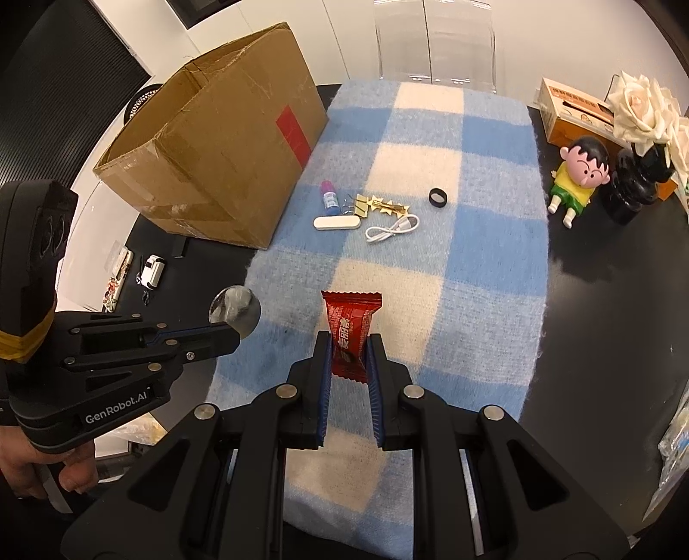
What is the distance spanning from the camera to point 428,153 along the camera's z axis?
1.185 ft

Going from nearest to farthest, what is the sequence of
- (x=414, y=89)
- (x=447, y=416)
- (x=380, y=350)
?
(x=447, y=416)
(x=380, y=350)
(x=414, y=89)

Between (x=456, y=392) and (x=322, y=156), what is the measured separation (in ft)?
1.289

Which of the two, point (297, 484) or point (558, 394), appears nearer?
point (558, 394)

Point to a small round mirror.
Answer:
[235,311]

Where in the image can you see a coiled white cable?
(393,229)

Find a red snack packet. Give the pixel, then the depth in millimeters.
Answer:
(351,332), 116 millimeters

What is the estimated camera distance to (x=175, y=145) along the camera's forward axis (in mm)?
187

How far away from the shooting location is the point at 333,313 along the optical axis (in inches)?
4.78

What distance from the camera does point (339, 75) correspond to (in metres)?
1.117

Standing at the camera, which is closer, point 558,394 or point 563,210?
point 558,394

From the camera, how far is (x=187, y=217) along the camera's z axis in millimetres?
316

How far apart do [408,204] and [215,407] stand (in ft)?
1.077

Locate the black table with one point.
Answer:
(603, 302)

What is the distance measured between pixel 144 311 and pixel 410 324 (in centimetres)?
49.7

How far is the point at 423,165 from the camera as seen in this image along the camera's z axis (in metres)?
0.356

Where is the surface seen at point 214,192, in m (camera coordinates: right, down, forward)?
(-0.141, -0.086, 0.252)

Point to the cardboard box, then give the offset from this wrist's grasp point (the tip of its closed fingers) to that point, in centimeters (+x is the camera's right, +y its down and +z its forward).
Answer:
(207, 160), offset (-14.4, -15.2, 10.0)

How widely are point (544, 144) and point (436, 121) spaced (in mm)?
198

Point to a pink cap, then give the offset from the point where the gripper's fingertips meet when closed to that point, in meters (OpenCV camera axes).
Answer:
[327,186], offset (-0.028, -0.161, 0.241)

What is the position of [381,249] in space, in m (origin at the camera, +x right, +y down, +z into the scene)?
(0.045, -0.029, 0.330)

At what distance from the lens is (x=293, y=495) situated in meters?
0.246

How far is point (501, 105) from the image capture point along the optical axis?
36.1 centimetres
